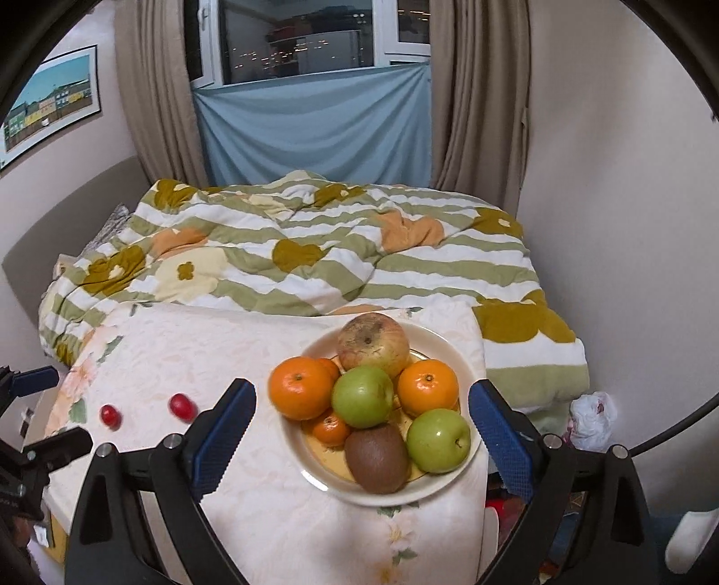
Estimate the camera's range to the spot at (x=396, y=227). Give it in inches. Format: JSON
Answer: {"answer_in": 32.2}
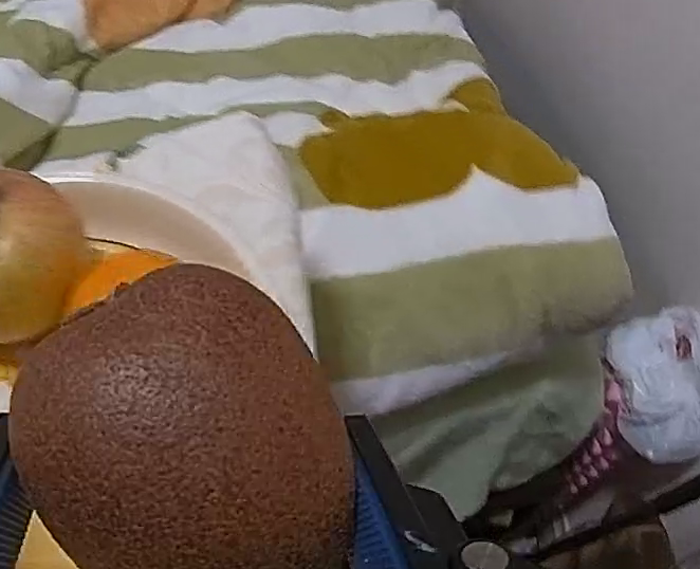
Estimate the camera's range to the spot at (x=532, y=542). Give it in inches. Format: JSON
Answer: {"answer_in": 34.8}
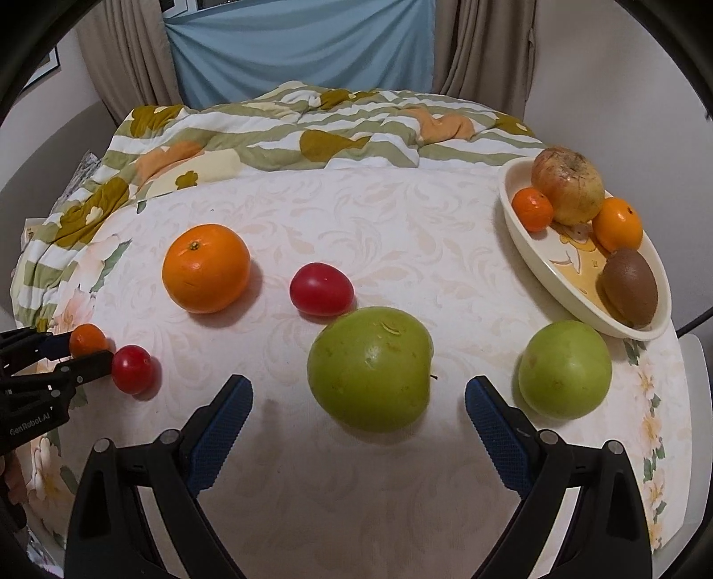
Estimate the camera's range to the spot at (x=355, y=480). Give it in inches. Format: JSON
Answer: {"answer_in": 4.4}
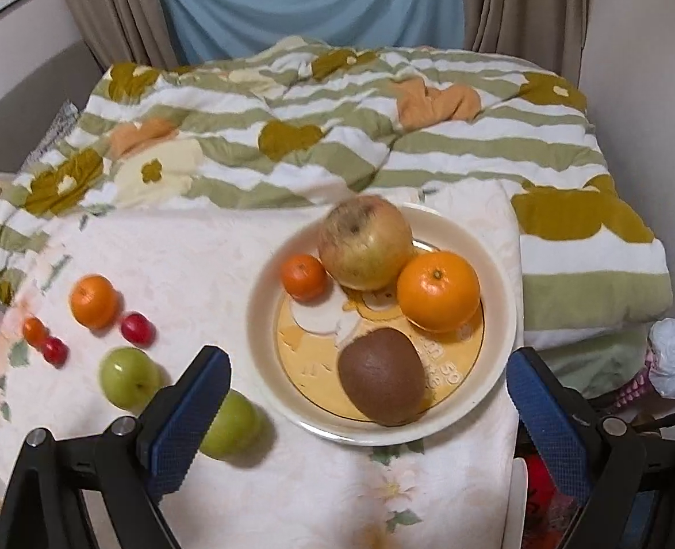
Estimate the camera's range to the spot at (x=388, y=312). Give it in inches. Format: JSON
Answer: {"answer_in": 10.6}
